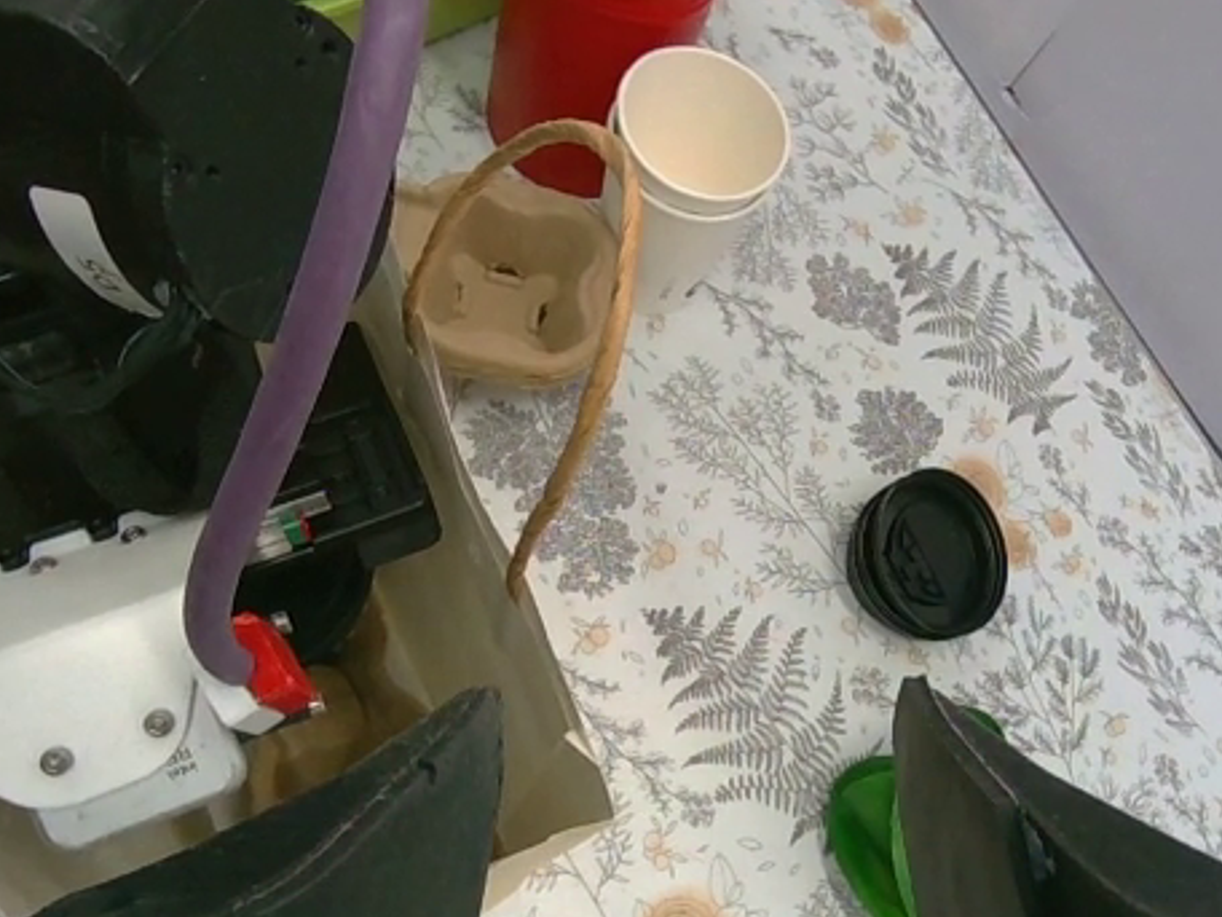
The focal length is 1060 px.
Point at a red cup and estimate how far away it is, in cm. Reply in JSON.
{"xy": [574, 25], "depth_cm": 50.5}
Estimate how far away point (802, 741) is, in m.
0.55
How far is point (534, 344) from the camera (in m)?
0.56
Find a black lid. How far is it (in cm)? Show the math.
Pixel: (925, 561)
Endpoints: (872, 500), (989, 617)
Apparent size = √((989 − 872)² + (617 − 500)²) = 165 px
Actual size ≈ 9.3 cm
Depth = focal length × actual size ÷ apparent size = 1060 × 9.3 ÷ 165 = 59.7 cm
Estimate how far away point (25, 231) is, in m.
0.18
